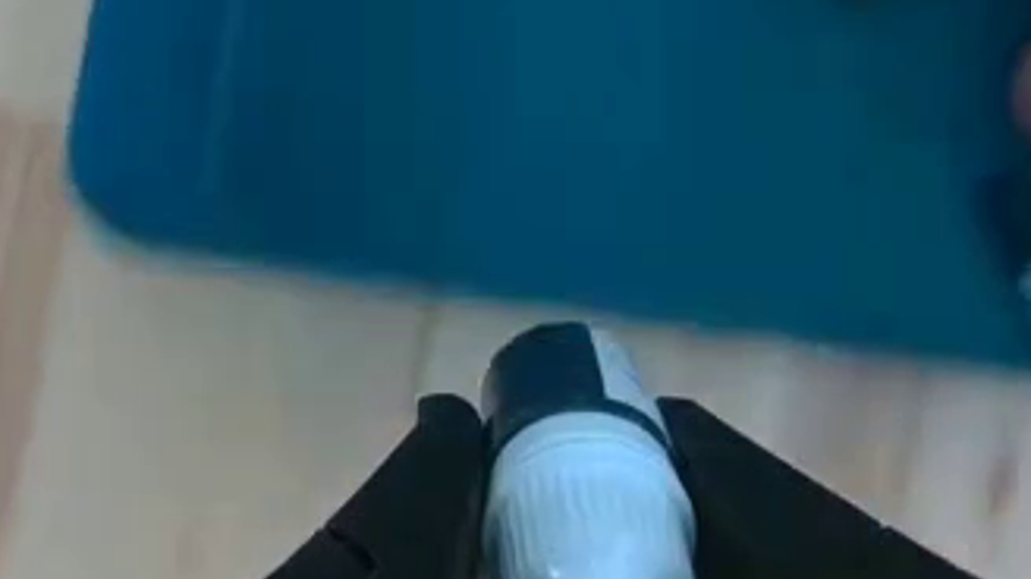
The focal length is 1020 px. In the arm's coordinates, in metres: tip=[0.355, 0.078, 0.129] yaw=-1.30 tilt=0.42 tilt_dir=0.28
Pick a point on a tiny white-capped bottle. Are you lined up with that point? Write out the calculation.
Tiny white-capped bottle: at (586, 501)
Going straight down, the gripper lands at: (565, 433)
Offset right in the image ≈ -0.002 m
Offset up in the image ≈ -0.003 m
Image right, in the arm's axes = (cos(yaw), sin(yaw)) = (cos(-1.30), sin(-1.30)) = (0.267, -0.964)
Image up, in the arm's axes = (-sin(yaw), cos(yaw)) = (0.964, 0.267)
Move = offset right × image right + offset up × image up = -0.002 × (0.267, -0.964) + (-0.003) × (0.964, 0.267) = (-0.003, 0.001) m
New position = tip + move = (0.355, 0.078) + (-0.003, 0.001) = (0.352, 0.079) m
Length of the move = √((-0.003)² + 0.001²) = 0.003 m
Lined up (within 0.02 m)? 0.003 < 0.02, so yes
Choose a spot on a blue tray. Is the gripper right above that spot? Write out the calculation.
Blue tray: at (469, 77)
Going straight down, the gripper lands at: (565, 433)
Offset right in the image ≈ -0.011 m
Offset up in the image ≈ 0.073 m
Image right, in the arm's axes = (cos(yaw), sin(yaw)) = (cos(-1.30), sin(-1.30)) = (0.267, -0.964)
Image up, in the arm's axes = (-sin(yaw), cos(yaw)) = (0.964, 0.267)
Move = offset right × image right + offset up × image up = -0.011 × (0.267, -0.964) + 0.073 × (0.964, 0.267) = (0.067, 0.030) m
New position = tip + move = (0.355, 0.078) + (0.067, 0.030) = (0.422, 0.108) m
Length of the move = √(0.067² + 0.030²) = 0.073 m
Lined up (within 0.02 m)? 0.073 ≥ 0.02, so no
